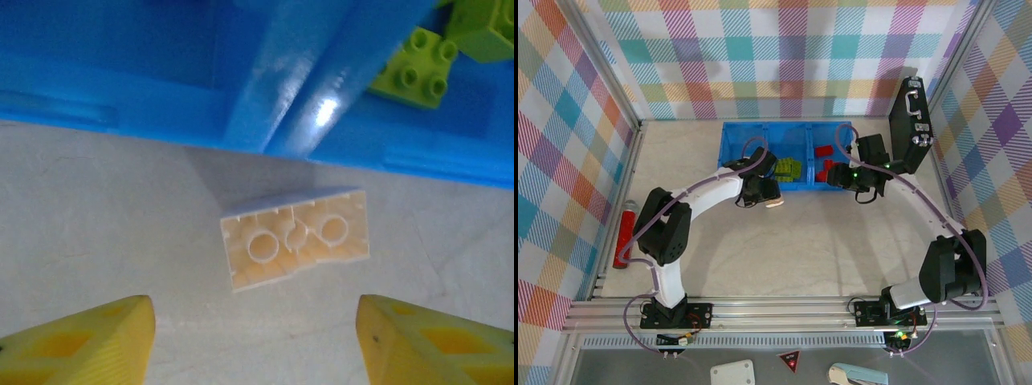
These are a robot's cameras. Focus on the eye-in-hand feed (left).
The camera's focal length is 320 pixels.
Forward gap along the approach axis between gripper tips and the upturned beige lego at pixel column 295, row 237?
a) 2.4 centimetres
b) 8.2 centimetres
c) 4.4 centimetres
c
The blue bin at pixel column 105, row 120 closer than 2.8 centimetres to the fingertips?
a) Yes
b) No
b
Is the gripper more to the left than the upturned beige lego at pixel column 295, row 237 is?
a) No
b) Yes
b
